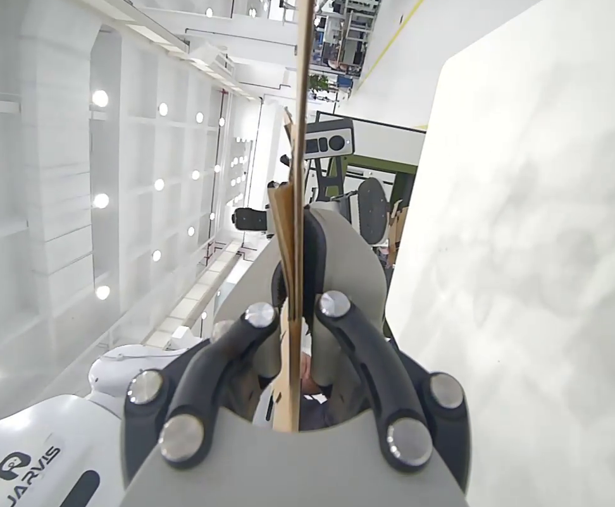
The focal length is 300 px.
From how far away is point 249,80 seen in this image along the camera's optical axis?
5642 millimetres

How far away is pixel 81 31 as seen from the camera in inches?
126.04

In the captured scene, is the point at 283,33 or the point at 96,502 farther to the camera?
the point at 283,33

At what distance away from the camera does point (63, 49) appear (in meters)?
3.09

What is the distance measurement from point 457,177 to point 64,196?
4777mm

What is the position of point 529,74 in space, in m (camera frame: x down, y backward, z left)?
(-0.206, -0.311, -0.258)

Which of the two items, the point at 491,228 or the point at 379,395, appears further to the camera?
the point at 491,228

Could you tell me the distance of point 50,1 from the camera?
2.70 m

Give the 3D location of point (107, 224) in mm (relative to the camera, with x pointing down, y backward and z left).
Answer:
(-452, -4426, 3005)

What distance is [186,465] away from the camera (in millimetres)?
56

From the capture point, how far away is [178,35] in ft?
13.86

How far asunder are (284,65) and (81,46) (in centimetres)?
274.6

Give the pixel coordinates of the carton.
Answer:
[304, 35]

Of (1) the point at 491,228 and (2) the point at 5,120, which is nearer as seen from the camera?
(1) the point at 491,228

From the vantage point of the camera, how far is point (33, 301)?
381.4cm

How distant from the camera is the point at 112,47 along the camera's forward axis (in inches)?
144.91

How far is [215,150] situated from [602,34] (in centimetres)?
680.9
